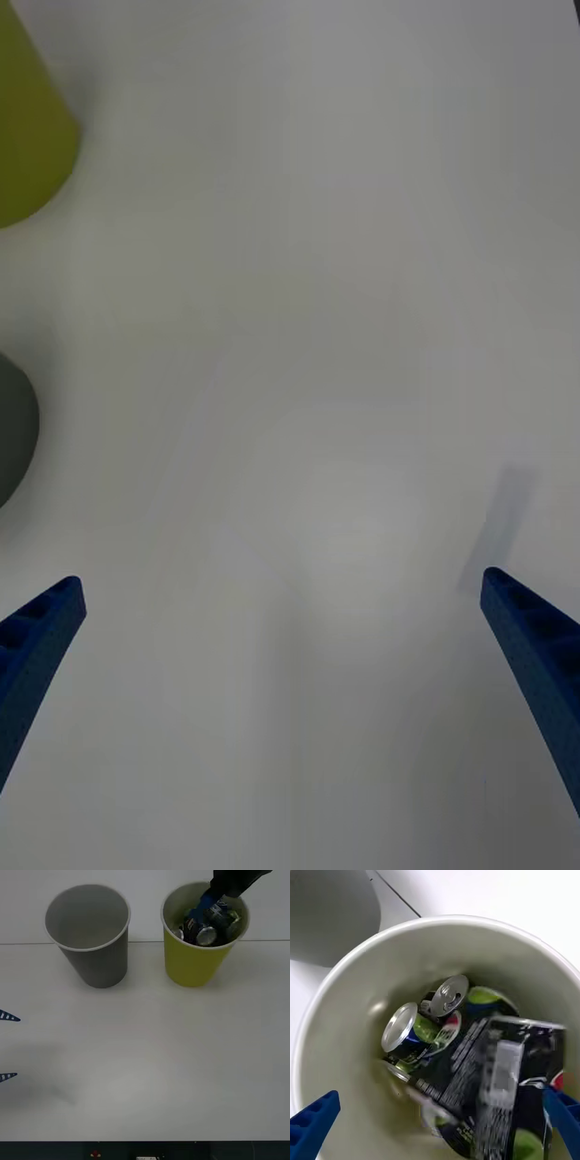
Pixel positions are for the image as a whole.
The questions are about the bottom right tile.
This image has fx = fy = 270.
Is the spot at pixel (x=488, y=1158) nearer the camera than the spot at pixel (x=358, y=908) is? Yes
Need to know if the spot at pixel (x=338, y=1147) is further from the camera than the spot at pixel (x=475, y=897). No
What distance is there between the spot at pixel (x=358, y=908) and the spot at pixel (x=338, y=1147)? (Unit: mm) No need to be exact. 255 mm
